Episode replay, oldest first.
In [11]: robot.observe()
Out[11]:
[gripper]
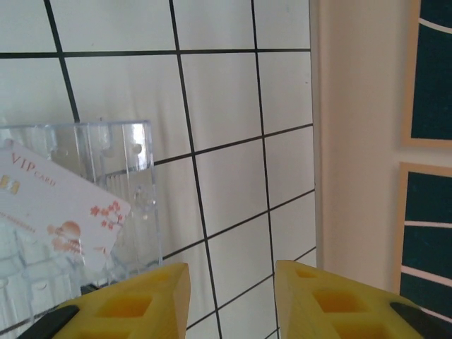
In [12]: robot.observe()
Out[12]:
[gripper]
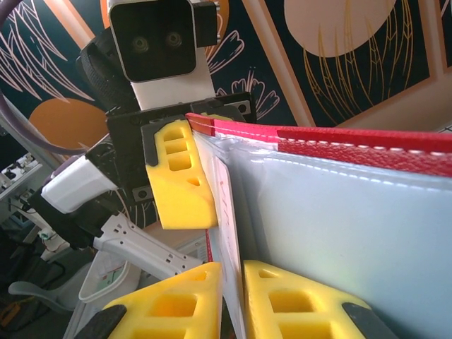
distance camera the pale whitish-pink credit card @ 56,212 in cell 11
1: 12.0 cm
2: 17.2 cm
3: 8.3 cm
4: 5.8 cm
2
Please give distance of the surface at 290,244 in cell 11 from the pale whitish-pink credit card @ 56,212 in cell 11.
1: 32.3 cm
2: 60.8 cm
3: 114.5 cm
1
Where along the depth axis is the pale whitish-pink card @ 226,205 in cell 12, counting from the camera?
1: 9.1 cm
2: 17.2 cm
1
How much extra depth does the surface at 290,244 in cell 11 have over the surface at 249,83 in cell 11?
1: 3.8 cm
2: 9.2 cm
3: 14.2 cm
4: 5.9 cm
2
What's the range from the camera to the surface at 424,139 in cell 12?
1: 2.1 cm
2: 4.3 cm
2
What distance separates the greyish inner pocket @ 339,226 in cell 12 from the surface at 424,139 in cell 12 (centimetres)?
2.7 cm
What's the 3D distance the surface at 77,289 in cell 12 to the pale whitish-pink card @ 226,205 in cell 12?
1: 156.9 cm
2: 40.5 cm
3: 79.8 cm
1
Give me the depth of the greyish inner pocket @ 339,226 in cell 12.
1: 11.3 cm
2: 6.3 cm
2
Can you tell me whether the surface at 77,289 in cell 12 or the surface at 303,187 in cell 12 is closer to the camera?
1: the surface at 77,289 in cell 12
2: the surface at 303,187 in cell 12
2
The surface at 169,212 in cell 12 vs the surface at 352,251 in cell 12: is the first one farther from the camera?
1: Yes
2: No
1
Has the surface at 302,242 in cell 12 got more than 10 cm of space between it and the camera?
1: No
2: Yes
1
